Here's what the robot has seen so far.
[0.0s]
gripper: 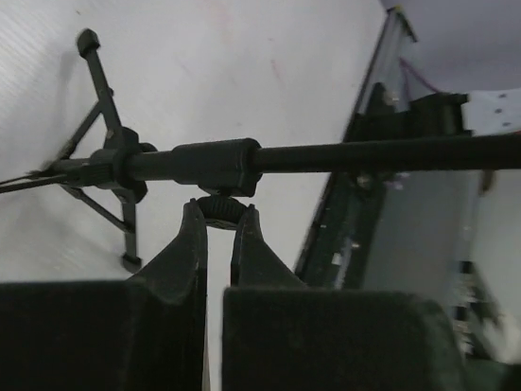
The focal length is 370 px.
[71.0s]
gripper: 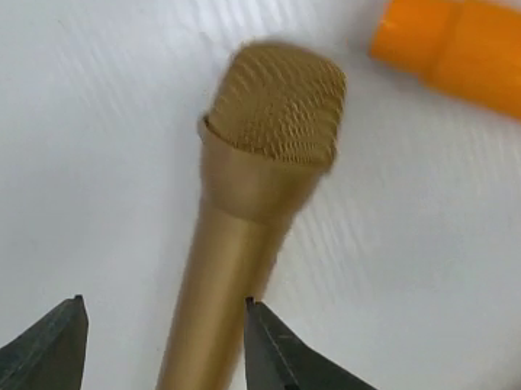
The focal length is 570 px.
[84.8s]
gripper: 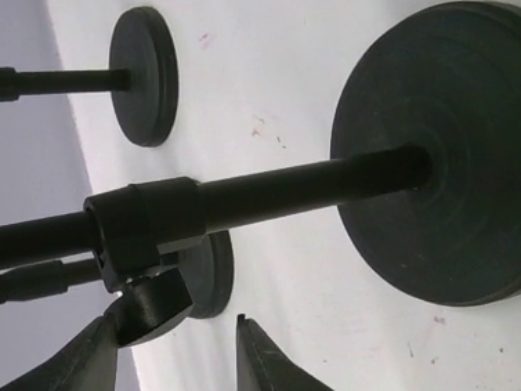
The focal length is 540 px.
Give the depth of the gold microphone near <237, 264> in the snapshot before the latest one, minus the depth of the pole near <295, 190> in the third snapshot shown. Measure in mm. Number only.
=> 37
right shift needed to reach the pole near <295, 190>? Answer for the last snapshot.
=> yes
